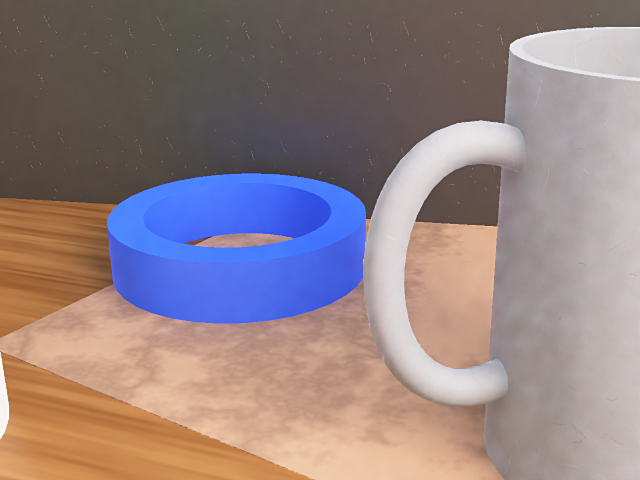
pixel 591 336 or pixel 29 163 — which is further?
pixel 29 163

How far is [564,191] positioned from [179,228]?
0.23m

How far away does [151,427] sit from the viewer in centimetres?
26.4

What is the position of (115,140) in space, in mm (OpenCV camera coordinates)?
(-99, -48, 434)

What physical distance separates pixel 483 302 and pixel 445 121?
98 mm

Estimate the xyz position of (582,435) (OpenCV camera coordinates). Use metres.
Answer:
(0.062, 0.046, 0.213)

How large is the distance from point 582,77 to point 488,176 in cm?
21.9

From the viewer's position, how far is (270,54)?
404 millimetres

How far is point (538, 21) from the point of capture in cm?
37.6

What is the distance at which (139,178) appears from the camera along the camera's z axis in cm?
43.9

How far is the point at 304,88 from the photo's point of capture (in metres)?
0.41

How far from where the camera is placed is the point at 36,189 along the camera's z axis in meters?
0.45

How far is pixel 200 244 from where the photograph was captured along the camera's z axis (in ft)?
1.30

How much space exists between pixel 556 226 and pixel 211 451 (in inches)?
4.57

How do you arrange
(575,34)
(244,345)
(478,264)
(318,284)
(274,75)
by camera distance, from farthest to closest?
(274,75) → (478,264) → (318,284) → (244,345) → (575,34)

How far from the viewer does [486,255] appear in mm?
381

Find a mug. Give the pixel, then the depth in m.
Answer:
[543,261], 0.208 m

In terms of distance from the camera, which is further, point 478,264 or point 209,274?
point 478,264
